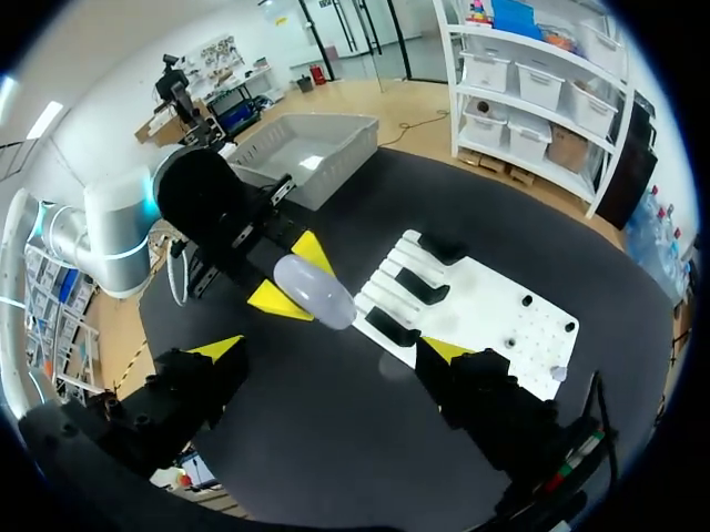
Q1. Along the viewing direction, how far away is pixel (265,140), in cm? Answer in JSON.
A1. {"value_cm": 56.8}

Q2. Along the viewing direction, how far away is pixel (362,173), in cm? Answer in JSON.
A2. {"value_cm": 43.8}

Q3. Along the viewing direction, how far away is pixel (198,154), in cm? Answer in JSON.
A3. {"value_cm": 14.1}

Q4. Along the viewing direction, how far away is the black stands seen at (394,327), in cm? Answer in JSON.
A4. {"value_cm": 24.2}

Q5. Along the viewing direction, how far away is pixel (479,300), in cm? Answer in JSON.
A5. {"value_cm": 24.5}

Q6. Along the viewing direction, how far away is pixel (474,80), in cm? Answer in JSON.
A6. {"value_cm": 91.3}

